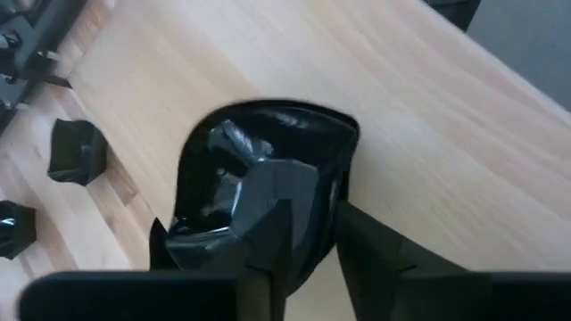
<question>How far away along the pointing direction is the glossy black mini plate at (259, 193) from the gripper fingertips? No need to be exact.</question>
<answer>1 cm</answer>
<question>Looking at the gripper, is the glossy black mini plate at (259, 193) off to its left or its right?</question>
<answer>left</answer>
